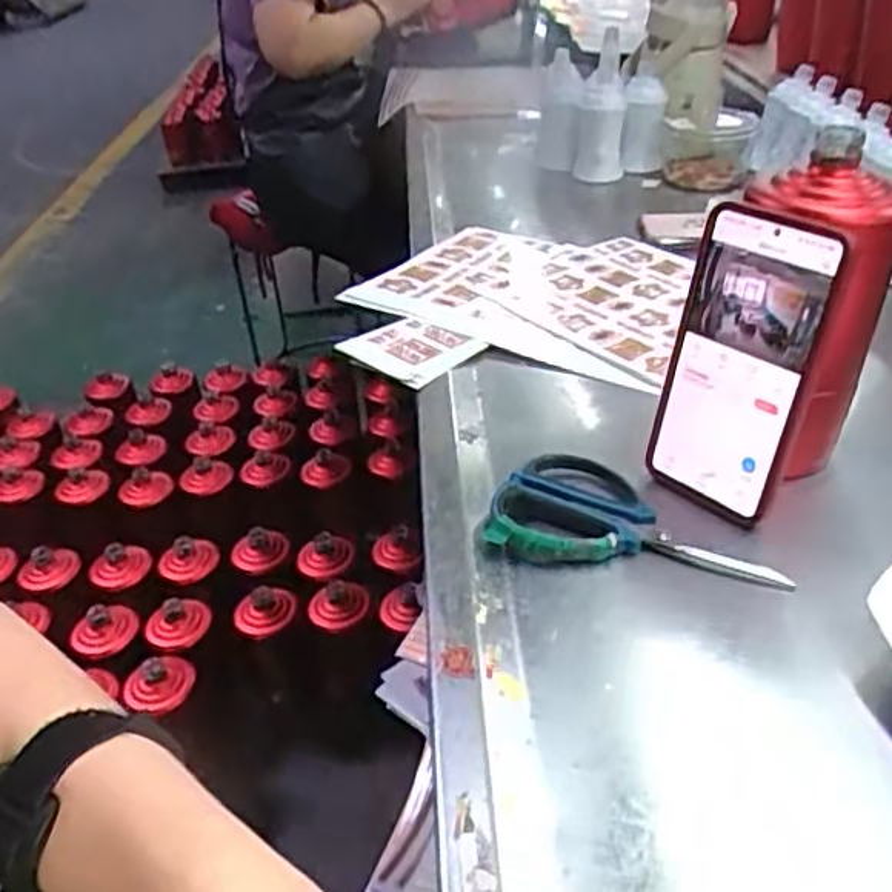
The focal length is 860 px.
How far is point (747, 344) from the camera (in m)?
0.472
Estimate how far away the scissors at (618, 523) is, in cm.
49.0
